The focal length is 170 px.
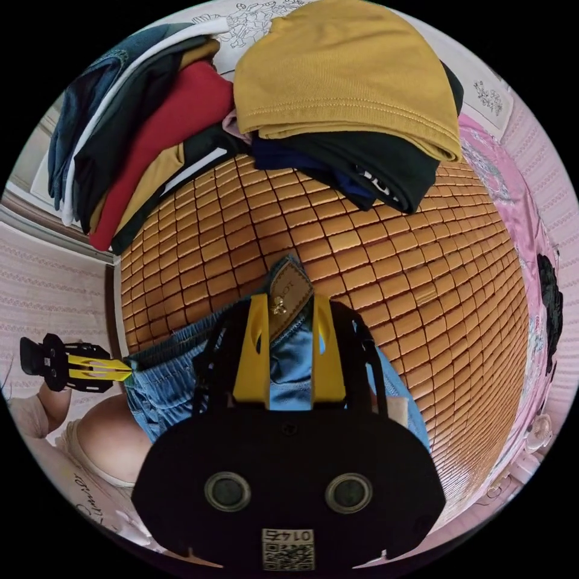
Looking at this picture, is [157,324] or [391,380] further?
[157,324]

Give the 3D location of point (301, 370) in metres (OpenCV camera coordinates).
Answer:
(0.010, 0.069, 0.147)

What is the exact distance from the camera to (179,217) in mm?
199

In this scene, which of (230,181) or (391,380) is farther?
(230,181)

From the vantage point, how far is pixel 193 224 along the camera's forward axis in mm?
194

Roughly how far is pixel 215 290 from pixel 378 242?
0.190 m

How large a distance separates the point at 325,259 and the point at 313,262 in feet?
0.044

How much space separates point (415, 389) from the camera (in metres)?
0.141

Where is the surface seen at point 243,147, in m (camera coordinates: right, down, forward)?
(-0.073, -0.229, 0.198)

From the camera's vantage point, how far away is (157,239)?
19.9cm

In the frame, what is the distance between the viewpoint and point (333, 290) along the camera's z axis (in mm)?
165

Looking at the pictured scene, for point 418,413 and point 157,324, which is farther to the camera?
point 157,324

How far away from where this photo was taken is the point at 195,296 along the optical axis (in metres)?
0.178

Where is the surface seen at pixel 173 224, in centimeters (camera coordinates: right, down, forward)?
(-16.9, -10.2, 19.9)

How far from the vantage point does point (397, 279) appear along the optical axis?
0.533 ft

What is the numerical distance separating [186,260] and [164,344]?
0.108 metres

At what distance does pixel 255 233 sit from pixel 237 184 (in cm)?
9.0

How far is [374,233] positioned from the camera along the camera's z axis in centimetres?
17.2

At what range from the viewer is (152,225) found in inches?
8.08

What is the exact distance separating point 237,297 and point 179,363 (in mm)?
107

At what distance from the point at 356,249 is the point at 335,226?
0.035 meters
